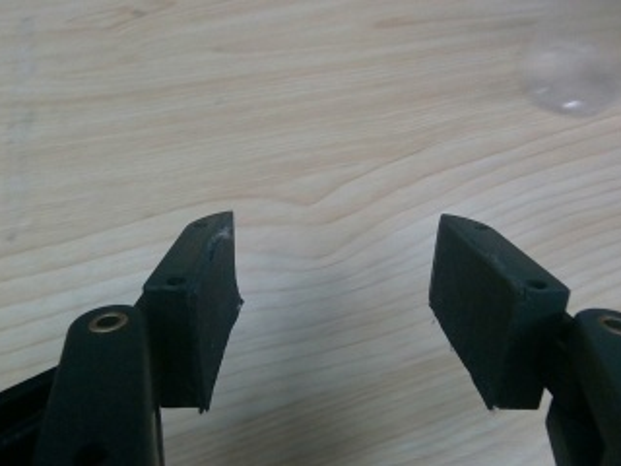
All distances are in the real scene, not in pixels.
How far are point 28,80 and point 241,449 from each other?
20.9 centimetres

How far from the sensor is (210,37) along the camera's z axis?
0.23 meters

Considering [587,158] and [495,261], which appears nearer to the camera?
[495,261]

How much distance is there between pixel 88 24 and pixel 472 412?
271 millimetres

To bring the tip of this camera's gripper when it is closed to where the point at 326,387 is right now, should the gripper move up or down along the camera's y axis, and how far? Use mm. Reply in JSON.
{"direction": "down", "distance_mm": 44}

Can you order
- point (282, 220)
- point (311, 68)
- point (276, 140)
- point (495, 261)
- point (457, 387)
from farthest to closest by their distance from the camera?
point (311, 68) > point (276, 140) > point (282, 220) > point (457, 387) > point (495, 261)

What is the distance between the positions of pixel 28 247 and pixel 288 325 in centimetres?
10.9

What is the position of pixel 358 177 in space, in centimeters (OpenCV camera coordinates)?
(2.1, -2.4, 18.4)

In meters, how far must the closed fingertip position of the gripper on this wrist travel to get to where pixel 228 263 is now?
0.03

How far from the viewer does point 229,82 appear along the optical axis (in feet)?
0.70

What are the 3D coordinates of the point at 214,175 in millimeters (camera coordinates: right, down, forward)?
(-42, -25, 183)

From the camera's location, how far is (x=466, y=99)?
209mm

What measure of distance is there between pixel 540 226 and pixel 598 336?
11.9 cm

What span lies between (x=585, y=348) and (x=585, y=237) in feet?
0.41

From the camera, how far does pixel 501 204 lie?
7.02 inches

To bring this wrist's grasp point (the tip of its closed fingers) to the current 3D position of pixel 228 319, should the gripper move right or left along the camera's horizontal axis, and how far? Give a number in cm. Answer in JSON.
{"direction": "left", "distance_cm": 2.5}

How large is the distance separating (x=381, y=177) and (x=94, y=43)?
17.5 centimetres

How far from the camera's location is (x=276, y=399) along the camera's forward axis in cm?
13.8

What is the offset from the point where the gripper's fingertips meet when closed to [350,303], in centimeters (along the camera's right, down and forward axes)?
(0.9, 1.8, 4.2)

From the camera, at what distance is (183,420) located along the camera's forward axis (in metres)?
0.13

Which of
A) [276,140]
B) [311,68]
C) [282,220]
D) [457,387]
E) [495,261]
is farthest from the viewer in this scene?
[311,68]

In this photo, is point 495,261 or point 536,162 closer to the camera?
point 495,261

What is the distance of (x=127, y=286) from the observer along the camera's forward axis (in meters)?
0.16

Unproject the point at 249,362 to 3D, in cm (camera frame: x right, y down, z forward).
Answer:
(-2.1, 4.4, 14.4)

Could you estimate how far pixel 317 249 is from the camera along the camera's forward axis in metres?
0.17

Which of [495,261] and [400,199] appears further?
[400,199]

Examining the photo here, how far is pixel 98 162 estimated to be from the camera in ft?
0.61
